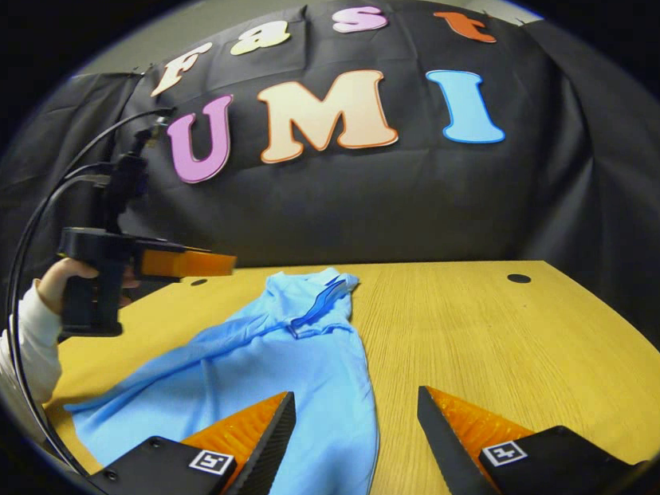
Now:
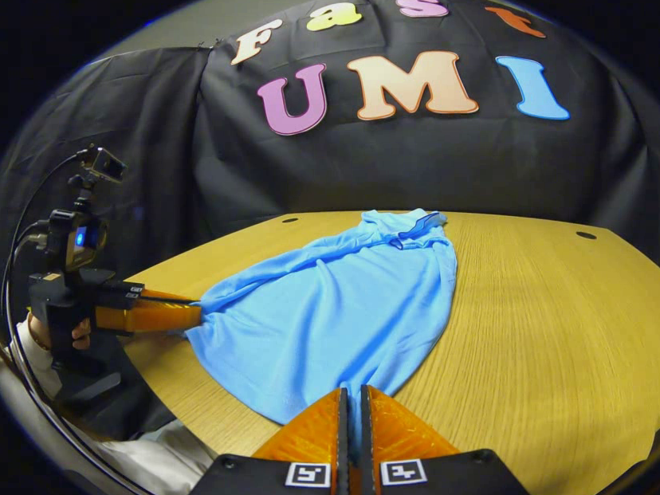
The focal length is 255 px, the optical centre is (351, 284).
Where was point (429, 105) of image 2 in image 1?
[341, 139]
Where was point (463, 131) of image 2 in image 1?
[379, 168]
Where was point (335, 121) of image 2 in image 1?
[239, 165]
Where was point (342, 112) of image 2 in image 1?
[246, 154]
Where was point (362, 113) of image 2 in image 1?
[266, 155]
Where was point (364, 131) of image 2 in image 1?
[270, 176]
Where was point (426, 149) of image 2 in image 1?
[336, 193]
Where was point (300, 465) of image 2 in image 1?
on the gripper
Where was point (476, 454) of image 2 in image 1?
on the gripper
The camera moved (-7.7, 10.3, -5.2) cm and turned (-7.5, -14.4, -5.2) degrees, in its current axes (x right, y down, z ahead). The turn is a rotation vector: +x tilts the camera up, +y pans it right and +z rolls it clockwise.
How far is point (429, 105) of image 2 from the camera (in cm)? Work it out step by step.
Same point in image 1: (341, 139)
Lens distortion: too large to triangulate
Depth by eye ≈ 53.5 cm
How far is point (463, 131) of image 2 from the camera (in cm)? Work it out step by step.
Same point in image 1: (379, 168)
Lens distortion: too large to triangulate
Depth by eye ≈ 54.5 cm
